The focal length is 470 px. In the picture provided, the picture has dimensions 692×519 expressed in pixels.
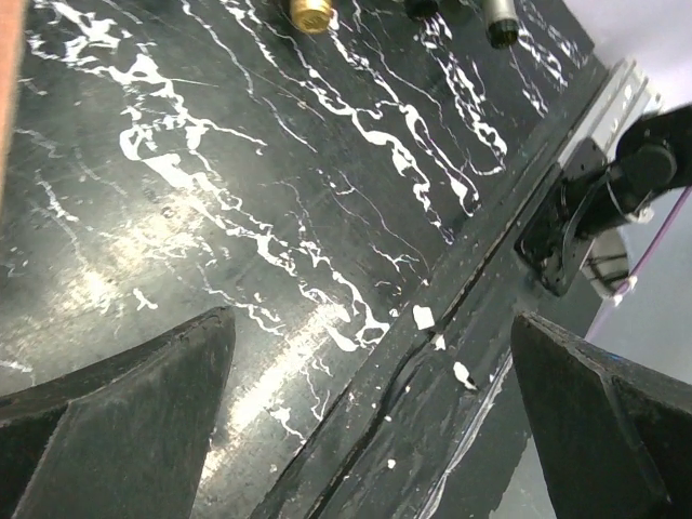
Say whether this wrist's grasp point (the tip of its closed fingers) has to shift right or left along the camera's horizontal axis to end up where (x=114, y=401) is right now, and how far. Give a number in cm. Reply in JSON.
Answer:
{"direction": "left", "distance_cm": 4.9}

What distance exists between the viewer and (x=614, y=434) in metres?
0.082

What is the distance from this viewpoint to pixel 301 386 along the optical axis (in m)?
0.307

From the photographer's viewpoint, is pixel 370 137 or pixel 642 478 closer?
pixel 642 478

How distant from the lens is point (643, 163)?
0.358 m

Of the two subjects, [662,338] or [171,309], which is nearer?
[171,309]

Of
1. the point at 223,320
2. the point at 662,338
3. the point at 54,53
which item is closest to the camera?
the point at 223,320

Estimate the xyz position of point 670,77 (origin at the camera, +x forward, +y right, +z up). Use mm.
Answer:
(589, 433, 243)

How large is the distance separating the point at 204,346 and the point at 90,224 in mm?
189

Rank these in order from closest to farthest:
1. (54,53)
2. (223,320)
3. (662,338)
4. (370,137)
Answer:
1. (223,320)
2. (54,53)
3. (370,137)
4. (662,338)

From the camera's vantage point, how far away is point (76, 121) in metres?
0.287

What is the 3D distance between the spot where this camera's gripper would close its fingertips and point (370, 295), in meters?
0.198

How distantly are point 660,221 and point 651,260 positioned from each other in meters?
0.064

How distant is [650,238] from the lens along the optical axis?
0.527 m

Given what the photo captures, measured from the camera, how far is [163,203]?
297mm

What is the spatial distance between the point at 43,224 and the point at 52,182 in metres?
0.025

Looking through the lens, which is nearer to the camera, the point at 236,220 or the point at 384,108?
the point at 236,220

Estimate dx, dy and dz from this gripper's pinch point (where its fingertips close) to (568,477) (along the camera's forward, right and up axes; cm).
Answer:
(-4.7, 4.2, -3.1)

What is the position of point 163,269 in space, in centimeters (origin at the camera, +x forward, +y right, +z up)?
(28.8, -10.9, -0.6)

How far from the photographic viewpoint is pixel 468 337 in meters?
0.380

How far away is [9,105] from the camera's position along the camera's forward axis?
263 millimetres

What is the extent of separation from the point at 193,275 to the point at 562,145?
414 millimetres

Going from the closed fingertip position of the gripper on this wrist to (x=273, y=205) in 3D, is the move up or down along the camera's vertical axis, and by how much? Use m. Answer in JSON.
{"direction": "up", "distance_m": 0.056}

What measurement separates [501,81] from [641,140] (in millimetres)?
161

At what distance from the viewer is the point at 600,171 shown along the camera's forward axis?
0.418 metres

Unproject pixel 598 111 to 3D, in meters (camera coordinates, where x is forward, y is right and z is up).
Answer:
(0.549, 0.309, 0.180)

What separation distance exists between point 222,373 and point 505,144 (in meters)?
0.397
